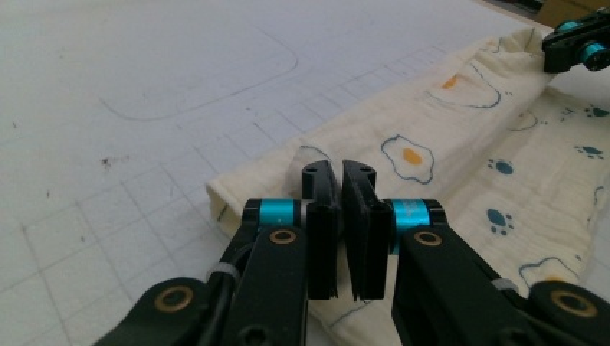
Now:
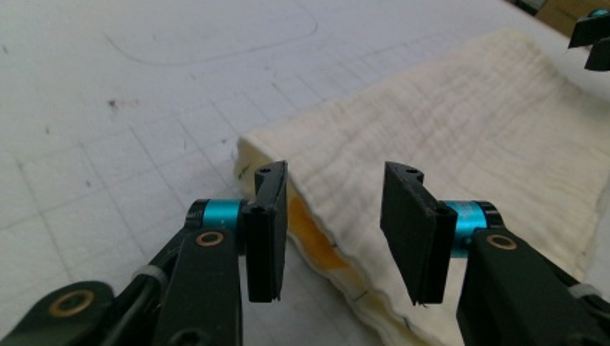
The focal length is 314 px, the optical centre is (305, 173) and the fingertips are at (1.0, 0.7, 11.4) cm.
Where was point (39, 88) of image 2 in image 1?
[42, 156]
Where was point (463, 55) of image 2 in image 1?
[446, 69]
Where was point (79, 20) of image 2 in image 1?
[78, 89]
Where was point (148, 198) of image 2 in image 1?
[136, 246]
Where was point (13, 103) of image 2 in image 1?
[19, 172]
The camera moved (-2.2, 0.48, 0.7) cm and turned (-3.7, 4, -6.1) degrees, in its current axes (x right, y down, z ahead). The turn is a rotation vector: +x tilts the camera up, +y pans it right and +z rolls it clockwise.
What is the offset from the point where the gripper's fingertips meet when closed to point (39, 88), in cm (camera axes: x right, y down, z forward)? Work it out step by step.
In image 1: (42, 156)
Lens distortion: small
With the camera's turn undone = (42, 156) rotated by (3.7, -4, 6.1) degrees = (4, 103)
Parallax in x = 4 − 39 = -35 px
Pixels from centre = 4 − 305 = -301 px
Depth = (focal length × move right − pixels from centre × move ahead) ÷ parallax = (314 × (-2.2) − (-301) × 0.7) ÷ (-35) = (-690.8 − (-210.7)) ÷ (-35) = -480.1 ÷ (-35) = 13.7 cm
Right of the camera ≈ -11.8 cm
Down from the camera ≈ -3.7 cm
From the fingertips = (right, down, depth) − fingertips = (-11.8, -3.7, 13.7) − (1.0, 0.7, 11.4) = (-12.8, -4.4, 2.3) cm
Between the fingers? no
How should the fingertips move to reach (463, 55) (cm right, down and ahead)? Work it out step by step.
In image 1: (446, 69)
Lens distortion: small
With the camera's turn undone = (446, 69) rotated by (3.7, -4, 6.1) degrees = (434, 64)
Parallax in x = 434 − 463 = -29 px
Pixels from centre = 434 − 305 = 129 px
Depth = (focal length × move right − pixels from centre × move ahead) ÷ parallax = (314 × (-2.2) − 129 × 0.7) ÷ (-29) = (-690.8 − 90.3) ÷ (-29) = -781.1 ÷ (-29) = 26.9 cm
Right of the camera ≈ 13.8 cm
Down from the camera ≈ -10.2 cm
From the fingertips = (right, down, depth) − fingertips = (13.8, -10.2, 26.9) − (1.0, 0.7, 11.4) = (12.8, -10.9, 15.5) cm
Between the fingers? no
